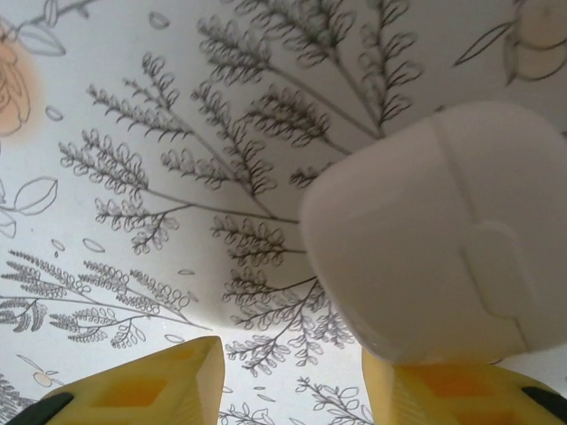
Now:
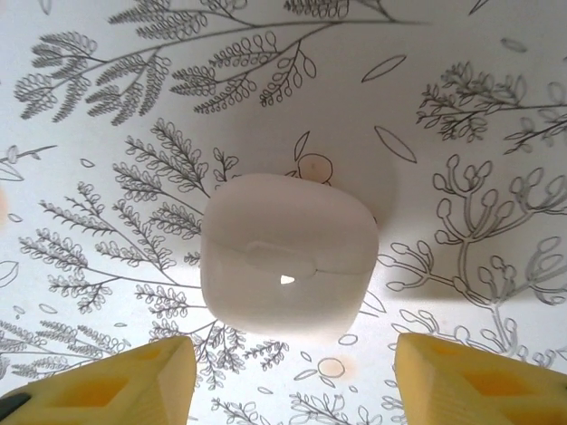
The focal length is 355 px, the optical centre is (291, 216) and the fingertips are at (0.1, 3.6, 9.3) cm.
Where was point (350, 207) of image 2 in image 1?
out of view
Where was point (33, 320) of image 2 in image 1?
[75, 259]
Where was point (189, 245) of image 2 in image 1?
[302, 156]
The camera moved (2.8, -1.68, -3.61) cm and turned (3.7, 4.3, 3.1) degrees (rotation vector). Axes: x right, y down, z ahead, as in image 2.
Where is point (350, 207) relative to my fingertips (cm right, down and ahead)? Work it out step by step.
Same point in image 1: out of view, so can't triangulate
Depth ≈ 9.2 cm
Right of the camera = (x - centre x) × depth / focal length = (350 - 291) × 9.2 / 355 = 1.5 cm
Down from the camera = (y - centre y) × depth / focal length = (207 - 216) × 9.2 / 355 = -0.2 cm
Offset = (right, down, depth) - fingertips = (1.5, -0.2, 9.2) - (0.1, 3.6, 9.3) = (1.4, -3.8, -0.1) cm
Is that point where the fingertips would close? no
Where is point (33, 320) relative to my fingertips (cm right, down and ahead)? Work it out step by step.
Same point in image 1: (75, 259)
Lens distortion: small
Corrected for the turn = (75, 259) rotated by (-3.7, -4.3, -3.1) degrees = (37, 298)
Shift in y = 298 - 320 = -22 px
Pixels from centre = 298 - 216 = 82 px
Depth = (focal length × move down - pixels from centre × move ahead) / shift = (355 × (-1.68) - 82 × (-3.61)) / (-22) = (-596.4 - (-296.02)) / (-22) = -300.38 / (-22) = 13.7 cm
Right of the camera = (x - centre x) × depth / focal length = (33 - 291) × 13.7 / 355 = -10.0 cm
Down from the camera = (y - centre y) × depth / focal length = (320 - 216) × 13.7 / 355 = 4.0 cm
Offset = (right, down, depth) - fingertips = (-10.0, 4.0, 13.7) - (0.1, 3.6, 9.3) = (-10.1, 0.4, 4.4) cm
Is that point where the fingertips would close? no
